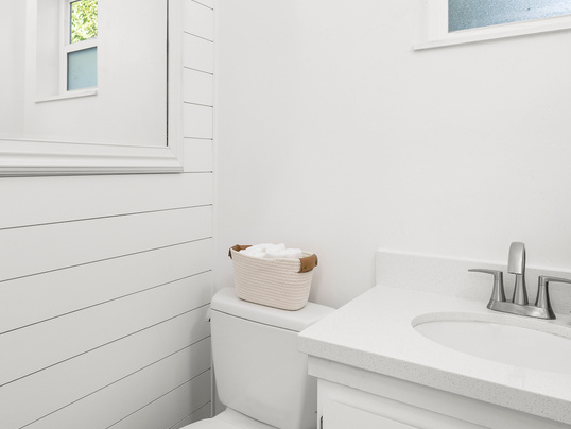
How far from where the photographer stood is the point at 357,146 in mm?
1566

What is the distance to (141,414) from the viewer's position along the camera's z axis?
159 cm

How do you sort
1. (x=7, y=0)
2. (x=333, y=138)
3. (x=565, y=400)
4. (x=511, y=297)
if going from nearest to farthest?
(x=565, y=400), (x=7, y=0), (x=511, y=297), (x=333, y=138)

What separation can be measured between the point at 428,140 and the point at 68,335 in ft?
3.97

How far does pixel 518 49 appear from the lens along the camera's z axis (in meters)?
1.32

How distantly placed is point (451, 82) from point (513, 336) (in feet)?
2.37

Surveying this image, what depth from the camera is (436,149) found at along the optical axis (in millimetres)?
1448

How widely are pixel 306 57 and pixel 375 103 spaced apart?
0.31 m

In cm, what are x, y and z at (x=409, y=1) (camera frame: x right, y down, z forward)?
(38, -67, 144)

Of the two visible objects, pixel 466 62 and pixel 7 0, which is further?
pixel 466 62

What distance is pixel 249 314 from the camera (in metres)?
1.53

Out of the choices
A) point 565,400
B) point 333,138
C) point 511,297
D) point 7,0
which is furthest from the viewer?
point 333,138

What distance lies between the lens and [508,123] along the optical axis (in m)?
1.36

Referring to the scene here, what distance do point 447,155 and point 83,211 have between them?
1100mm

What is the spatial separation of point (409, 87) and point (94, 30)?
0.99 m

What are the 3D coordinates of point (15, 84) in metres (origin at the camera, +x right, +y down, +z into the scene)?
(-0.71, -0.34, 1.13)

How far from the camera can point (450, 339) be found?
1.30 metres

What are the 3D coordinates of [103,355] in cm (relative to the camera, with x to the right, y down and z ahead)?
(-57, 43, 143)

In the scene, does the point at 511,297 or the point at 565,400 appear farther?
the point at 511,297

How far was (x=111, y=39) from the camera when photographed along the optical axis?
1404 millimetres

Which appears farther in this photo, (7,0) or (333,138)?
(333,138)

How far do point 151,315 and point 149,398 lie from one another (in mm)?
279

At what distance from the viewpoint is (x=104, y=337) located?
4.70ft
